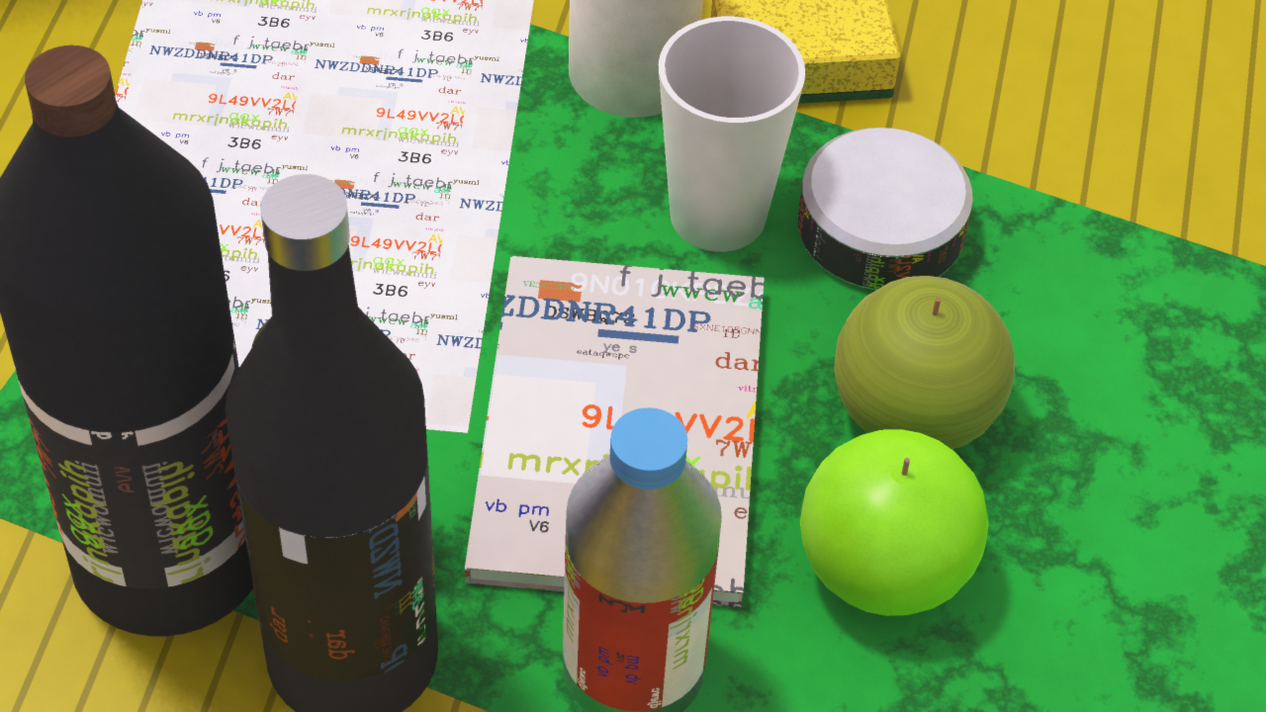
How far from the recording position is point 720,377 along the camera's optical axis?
117.9cm

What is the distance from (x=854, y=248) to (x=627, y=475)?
291 millimetres

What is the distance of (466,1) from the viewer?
52.95 inches

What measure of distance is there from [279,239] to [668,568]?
0.739 ft

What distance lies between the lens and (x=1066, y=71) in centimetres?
132.9

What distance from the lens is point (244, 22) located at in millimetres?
1330

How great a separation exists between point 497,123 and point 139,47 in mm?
198

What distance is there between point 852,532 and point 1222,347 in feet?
0.853

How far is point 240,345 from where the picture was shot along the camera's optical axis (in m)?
1.197

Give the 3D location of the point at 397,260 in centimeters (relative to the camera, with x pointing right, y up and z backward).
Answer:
(-11.8, 4.8, -123.2)

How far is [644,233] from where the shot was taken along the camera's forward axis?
124.9 centimetres

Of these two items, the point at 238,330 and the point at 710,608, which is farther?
the point at 238,330

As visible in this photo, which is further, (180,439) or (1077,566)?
(1077,566)

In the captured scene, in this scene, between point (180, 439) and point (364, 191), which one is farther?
point (364, 191)

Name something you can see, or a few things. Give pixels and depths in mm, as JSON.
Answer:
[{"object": "can", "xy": [883, 207], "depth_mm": 1219}]

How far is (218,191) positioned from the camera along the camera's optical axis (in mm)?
1256

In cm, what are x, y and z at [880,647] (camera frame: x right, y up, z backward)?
(11.1, -13.0, -110.6)

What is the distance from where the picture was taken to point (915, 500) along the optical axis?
1.064m
